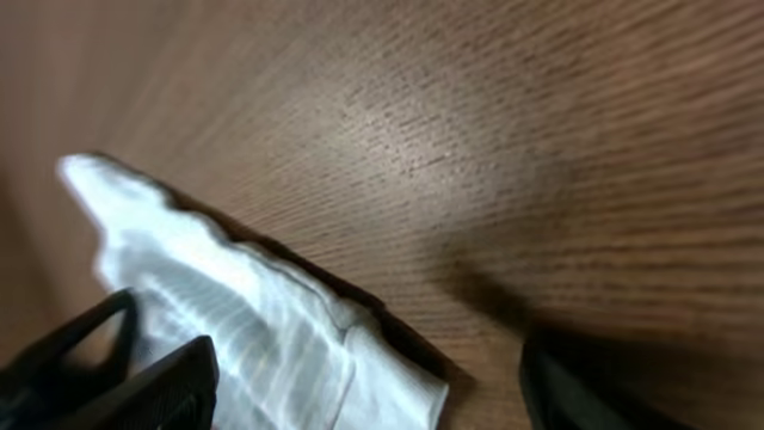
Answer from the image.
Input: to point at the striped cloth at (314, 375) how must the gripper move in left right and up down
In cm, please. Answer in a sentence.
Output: Relative to where the gripper currently aims, the striped cloth lies 2.6 cm to the left and 5.3 cm down.
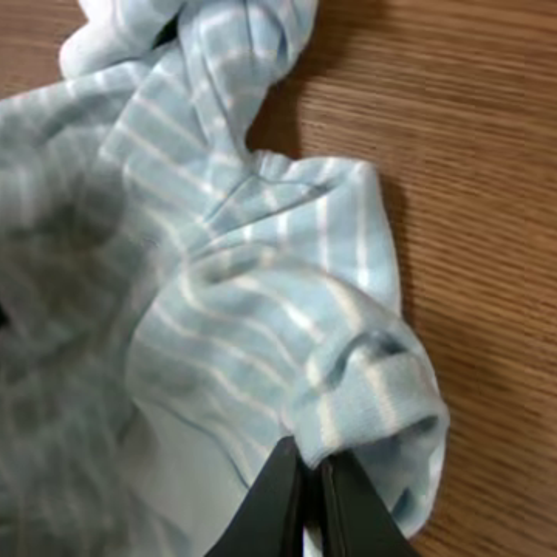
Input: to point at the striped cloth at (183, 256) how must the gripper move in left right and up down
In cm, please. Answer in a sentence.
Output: Relative to where the gripper currently aims, the striped cloth lies 4.0 cm to the left and 1.6 cm up.
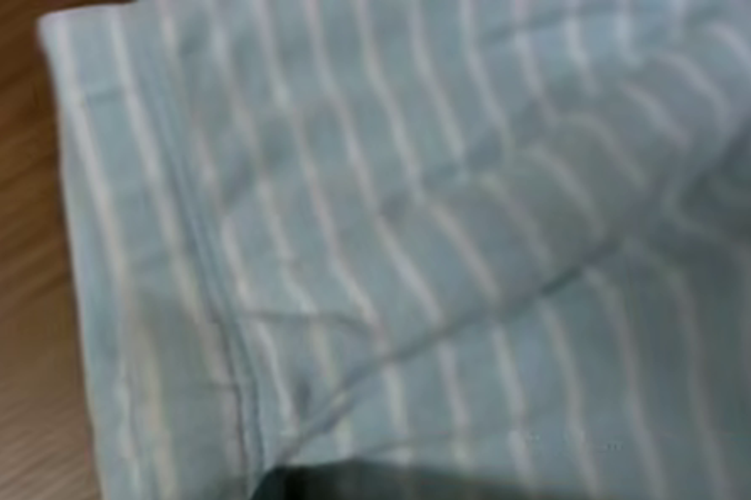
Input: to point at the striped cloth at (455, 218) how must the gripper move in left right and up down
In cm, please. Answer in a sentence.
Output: Relative to where the gripper currently aims, the striped cloth lies 3.2 cm to the right and 3.9 cm up.
